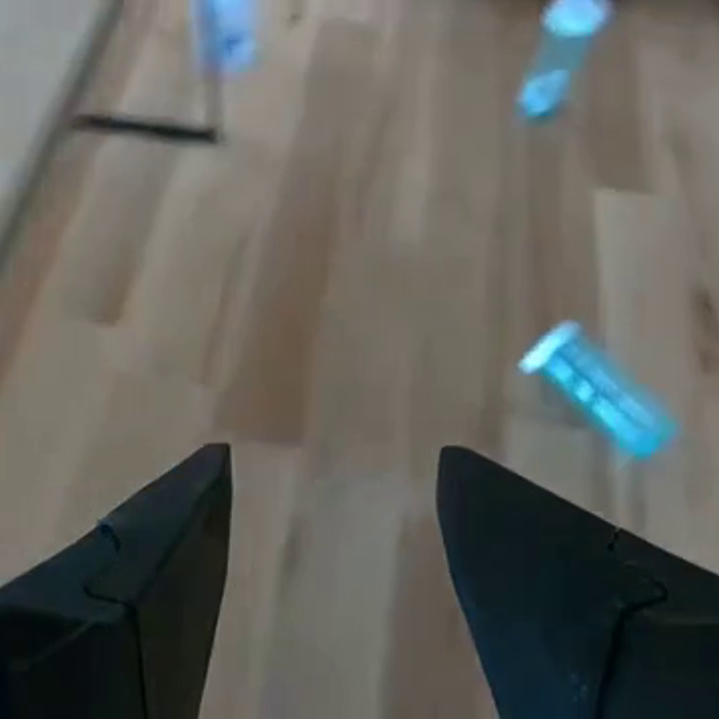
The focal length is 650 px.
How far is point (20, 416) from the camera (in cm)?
27.9
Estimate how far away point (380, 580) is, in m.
0.25
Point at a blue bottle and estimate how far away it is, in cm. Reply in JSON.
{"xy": [618, 406], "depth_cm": 27.2}
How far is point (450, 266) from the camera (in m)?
0.32
